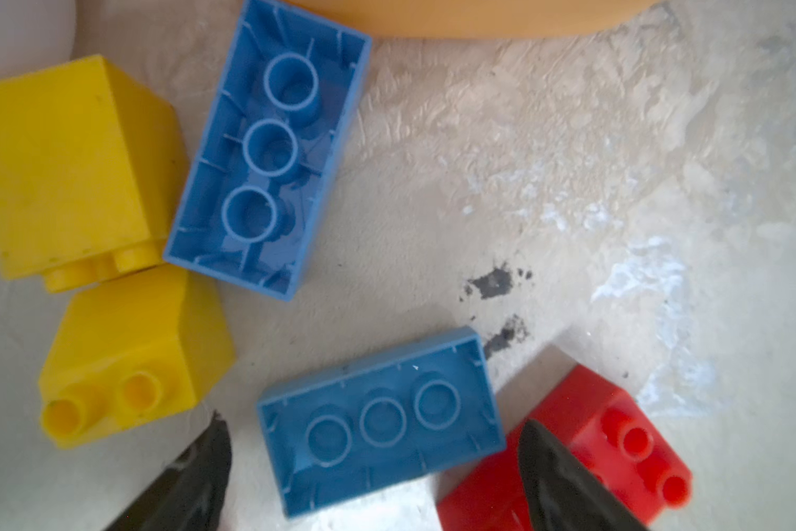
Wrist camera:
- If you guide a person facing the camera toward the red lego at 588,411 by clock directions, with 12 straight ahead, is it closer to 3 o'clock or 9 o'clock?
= 9 o'clock
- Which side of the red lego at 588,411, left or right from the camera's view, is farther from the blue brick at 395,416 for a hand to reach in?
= right
